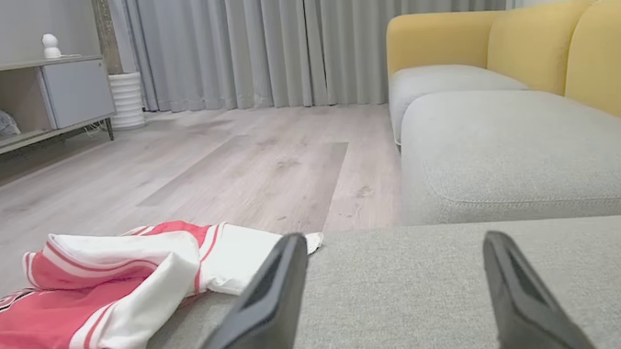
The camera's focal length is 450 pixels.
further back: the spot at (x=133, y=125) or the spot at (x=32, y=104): The spot at (x=133, y=125)
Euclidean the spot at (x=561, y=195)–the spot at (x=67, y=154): 2.7 meters
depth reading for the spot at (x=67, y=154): 2.7 meters
